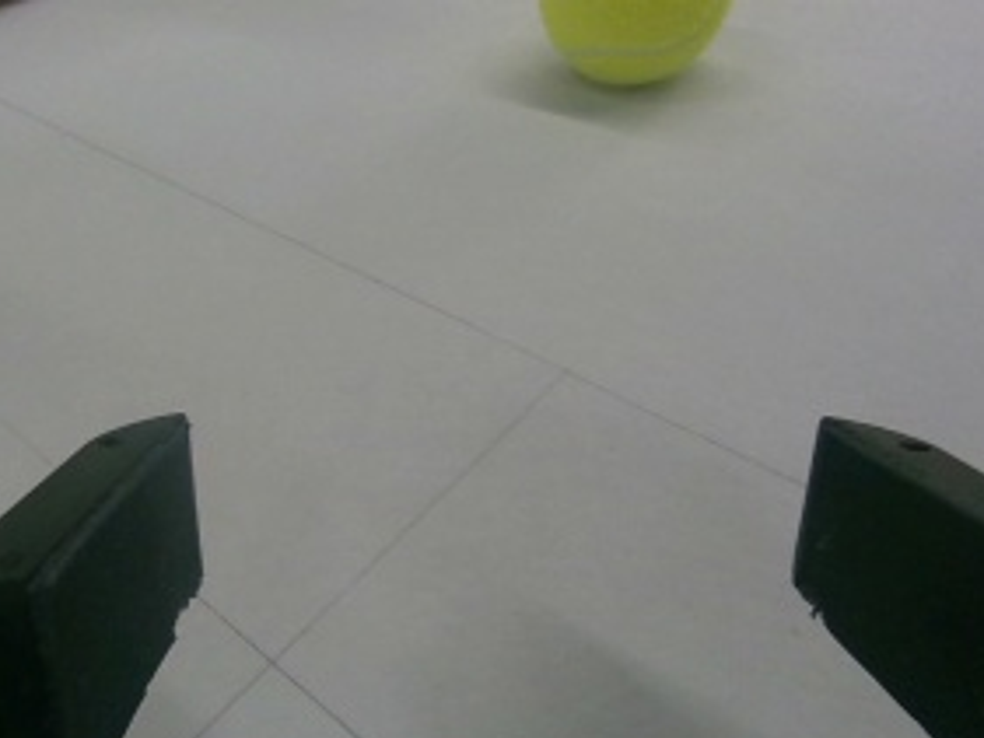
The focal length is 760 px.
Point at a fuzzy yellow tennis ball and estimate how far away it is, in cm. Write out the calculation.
Position in the image: (632, 43)
Edges: (555, 41), (705, 41)
Size in pixels = 705 − 555 = 150 px
Real size ≈ 4.9 cm
Depth = focal length × real size / size in pixels = 760 × 4.9 / 150 = 24.8 cm
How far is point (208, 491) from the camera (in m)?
0.161
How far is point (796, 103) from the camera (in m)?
0.262
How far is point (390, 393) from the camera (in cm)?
17.8
